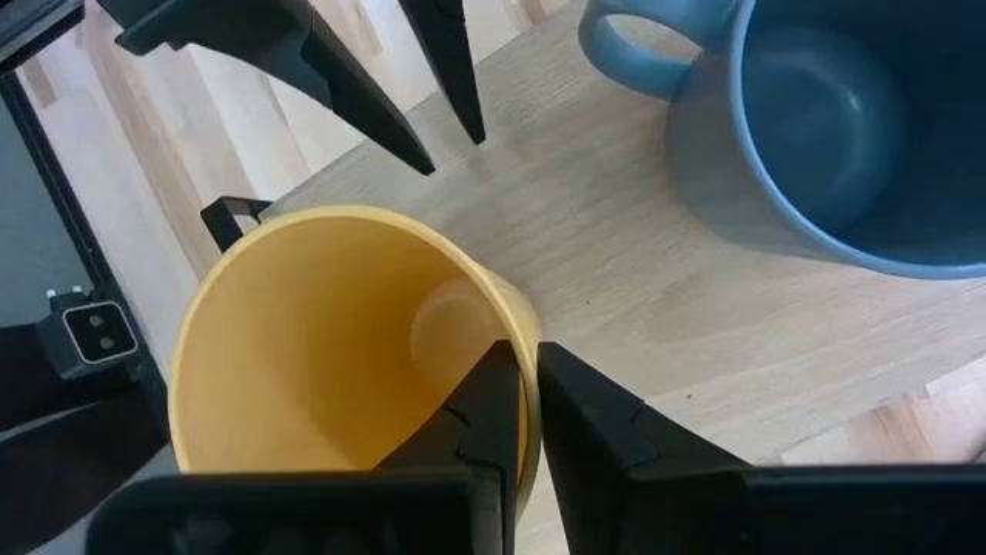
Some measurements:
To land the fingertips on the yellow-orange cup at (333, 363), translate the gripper 0.058 m to the left, 0.022 m down and 0.036 m forward.
